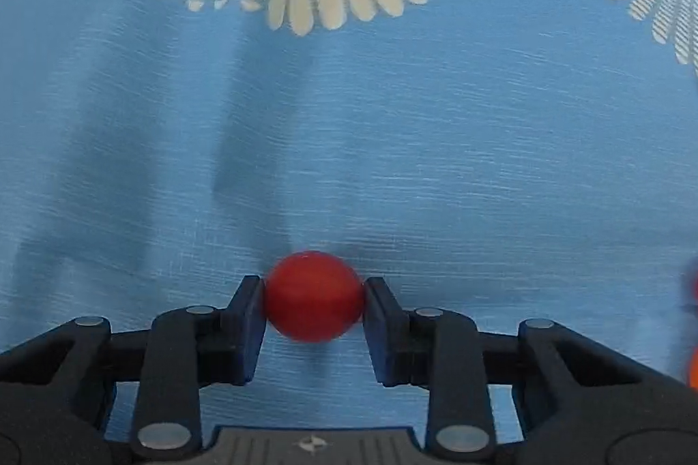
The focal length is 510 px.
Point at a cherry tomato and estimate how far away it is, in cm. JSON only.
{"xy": [312, 295], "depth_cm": 13.4}
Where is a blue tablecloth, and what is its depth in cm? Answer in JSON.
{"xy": [400, 133], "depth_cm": 19.0}
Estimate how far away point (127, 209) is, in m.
0.173
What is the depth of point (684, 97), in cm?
20.2
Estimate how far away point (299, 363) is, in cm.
15.9
